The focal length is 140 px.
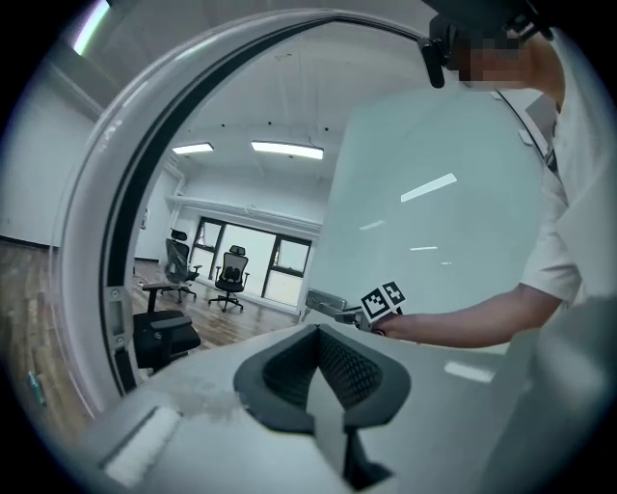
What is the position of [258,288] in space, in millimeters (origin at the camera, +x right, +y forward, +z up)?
(-1341, 3423, -972)

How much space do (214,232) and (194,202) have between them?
0.982 m

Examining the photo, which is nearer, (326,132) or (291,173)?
(326,132)

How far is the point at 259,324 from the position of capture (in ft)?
7.024

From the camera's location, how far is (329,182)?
3311 mm

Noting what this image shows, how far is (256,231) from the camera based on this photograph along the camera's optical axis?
11.747 ft

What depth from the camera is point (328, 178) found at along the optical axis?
324.7cm

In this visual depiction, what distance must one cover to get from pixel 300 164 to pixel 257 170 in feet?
4.076

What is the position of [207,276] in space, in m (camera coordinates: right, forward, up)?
(-2.884, 3.460, -0.731)

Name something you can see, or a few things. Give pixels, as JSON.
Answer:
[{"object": "door", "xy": [435, 203]}]

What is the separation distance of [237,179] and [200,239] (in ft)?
6.640

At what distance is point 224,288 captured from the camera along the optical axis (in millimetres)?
2203

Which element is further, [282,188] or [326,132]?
[282,188]

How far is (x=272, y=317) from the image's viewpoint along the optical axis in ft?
8.397

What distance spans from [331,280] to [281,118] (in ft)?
9.027

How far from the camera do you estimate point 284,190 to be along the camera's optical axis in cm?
331.1

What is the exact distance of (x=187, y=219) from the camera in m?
3.388
